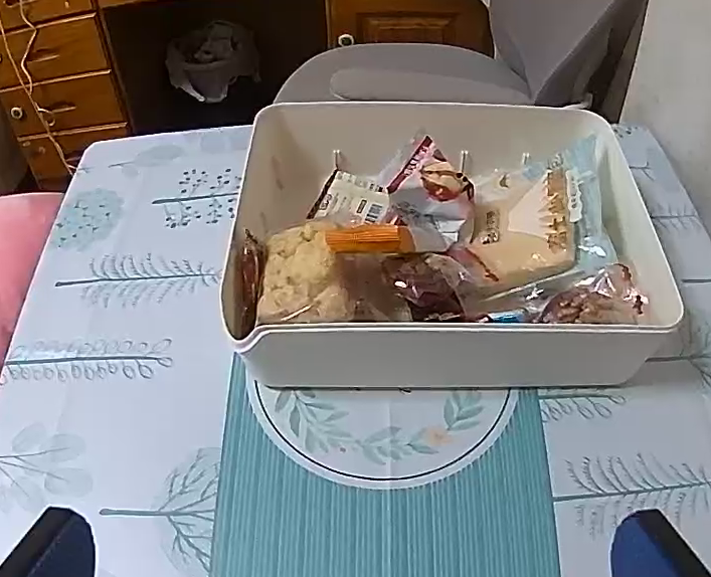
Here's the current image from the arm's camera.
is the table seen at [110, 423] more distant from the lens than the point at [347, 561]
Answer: Yes
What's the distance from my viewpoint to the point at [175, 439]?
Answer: 43.0 cm
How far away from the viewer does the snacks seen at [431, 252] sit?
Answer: 46.1 cm
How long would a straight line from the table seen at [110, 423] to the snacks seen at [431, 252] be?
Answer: 27.7 cm
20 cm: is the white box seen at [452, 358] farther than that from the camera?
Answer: Yes
